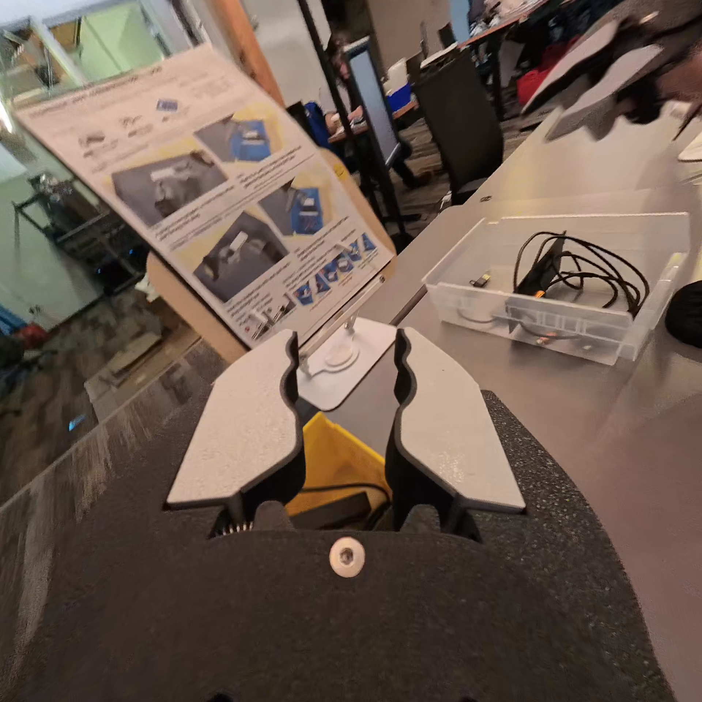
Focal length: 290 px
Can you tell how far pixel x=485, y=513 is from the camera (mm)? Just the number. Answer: 60
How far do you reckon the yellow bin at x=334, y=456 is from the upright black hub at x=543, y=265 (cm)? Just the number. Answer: 45.3
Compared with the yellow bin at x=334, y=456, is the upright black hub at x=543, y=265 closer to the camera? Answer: no
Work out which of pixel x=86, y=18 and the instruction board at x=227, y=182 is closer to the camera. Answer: instruction board at x=227, y=182
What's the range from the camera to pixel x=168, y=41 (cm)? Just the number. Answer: 293.7
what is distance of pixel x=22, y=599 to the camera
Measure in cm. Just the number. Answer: 142.8
